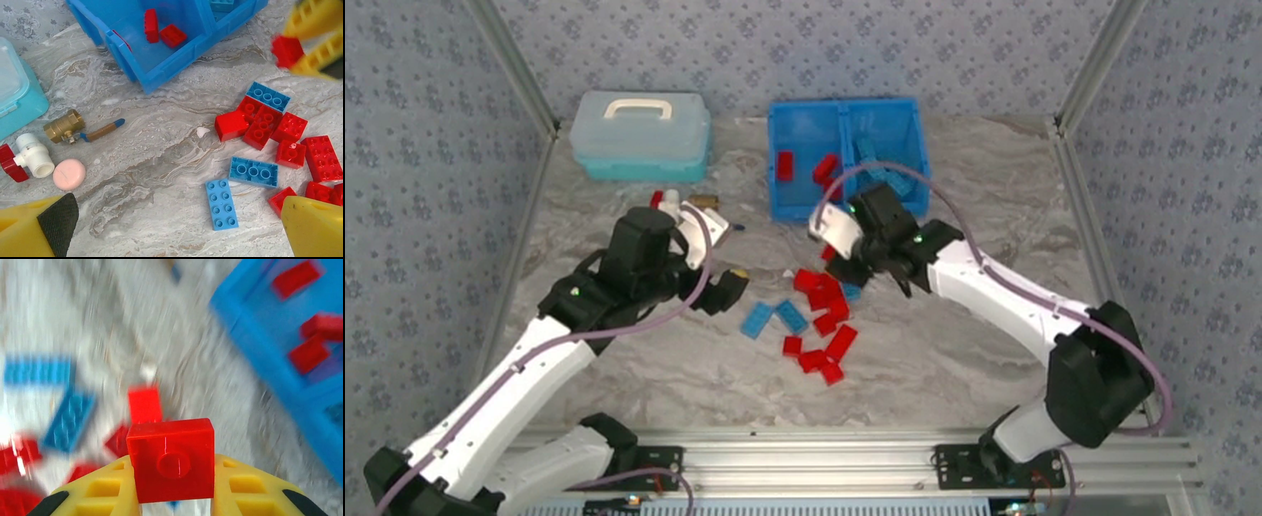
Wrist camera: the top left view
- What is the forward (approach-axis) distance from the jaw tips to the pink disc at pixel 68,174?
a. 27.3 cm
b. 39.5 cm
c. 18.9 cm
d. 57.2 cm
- c
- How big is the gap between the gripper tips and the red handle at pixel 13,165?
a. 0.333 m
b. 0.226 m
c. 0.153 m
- a
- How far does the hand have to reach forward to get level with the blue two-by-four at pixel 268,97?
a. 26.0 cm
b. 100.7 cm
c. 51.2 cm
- a
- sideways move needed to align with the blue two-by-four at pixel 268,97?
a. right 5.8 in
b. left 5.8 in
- a
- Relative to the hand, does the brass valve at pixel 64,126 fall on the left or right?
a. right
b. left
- b
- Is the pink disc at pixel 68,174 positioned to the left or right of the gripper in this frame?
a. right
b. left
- b
